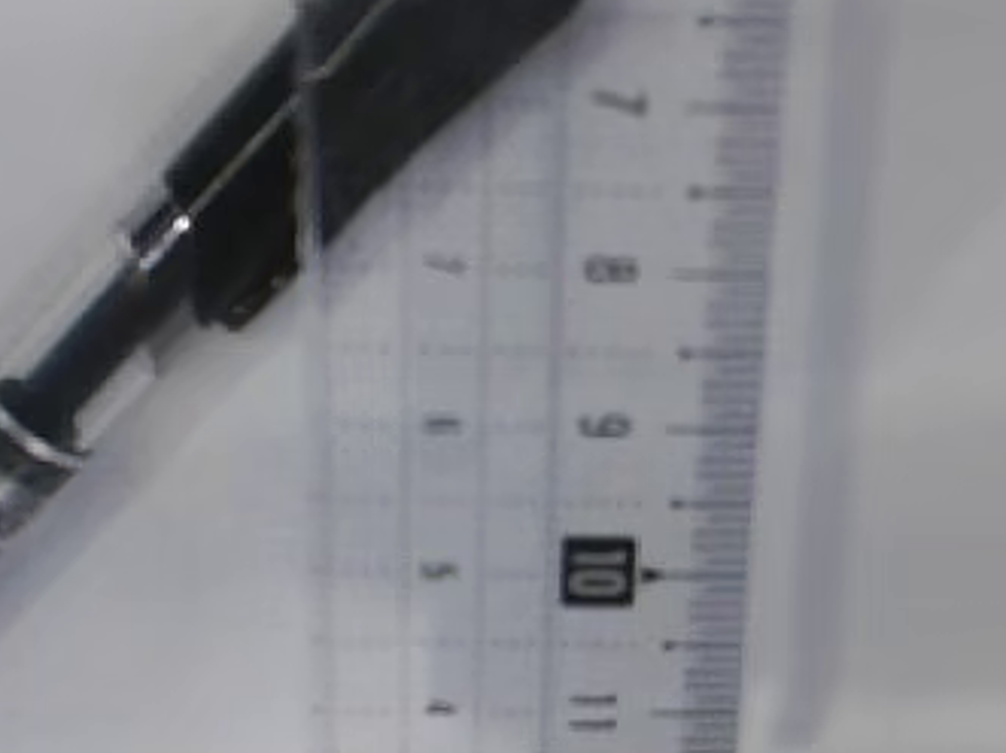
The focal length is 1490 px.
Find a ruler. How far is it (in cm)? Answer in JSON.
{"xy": [542, 317], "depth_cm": 9.6}
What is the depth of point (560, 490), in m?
0.099
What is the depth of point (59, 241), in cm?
13.3
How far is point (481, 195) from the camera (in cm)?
9.3
